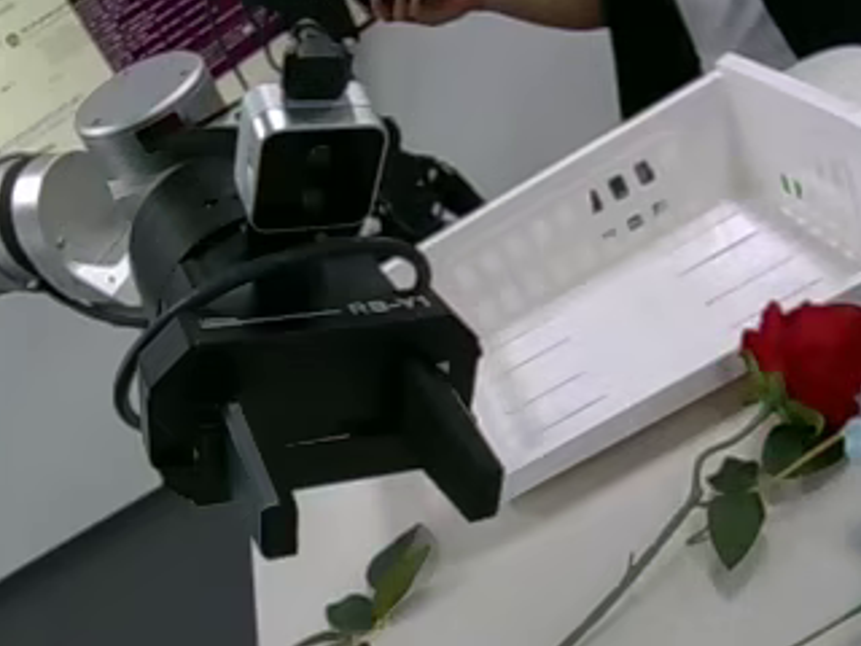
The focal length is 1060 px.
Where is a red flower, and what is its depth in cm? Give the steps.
Position in the image: (830, 364)
Edge pixels: (809, 305), (809, 407)
Size in pixels = 407 - 305 = 102 px
Actual size ~ 6.2 cm
Depth = focal length * actual size / size in pixels = 1060 * 6.2 / 102 = 64.4 cm
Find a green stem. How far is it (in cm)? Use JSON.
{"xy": [698, 472], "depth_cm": 68.8}
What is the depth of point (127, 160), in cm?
42.1
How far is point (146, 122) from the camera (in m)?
0.41
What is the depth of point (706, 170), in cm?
90.8
